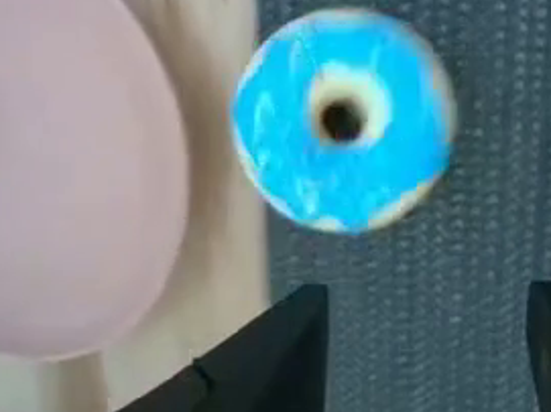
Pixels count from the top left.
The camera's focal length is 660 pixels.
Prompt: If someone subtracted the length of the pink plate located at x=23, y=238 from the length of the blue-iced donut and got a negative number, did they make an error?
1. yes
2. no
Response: 2. no

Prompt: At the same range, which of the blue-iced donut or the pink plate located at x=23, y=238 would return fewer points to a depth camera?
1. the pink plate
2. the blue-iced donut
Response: 2. the blue-iced donut

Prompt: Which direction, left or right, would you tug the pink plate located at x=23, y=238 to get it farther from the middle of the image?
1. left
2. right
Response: 1. left

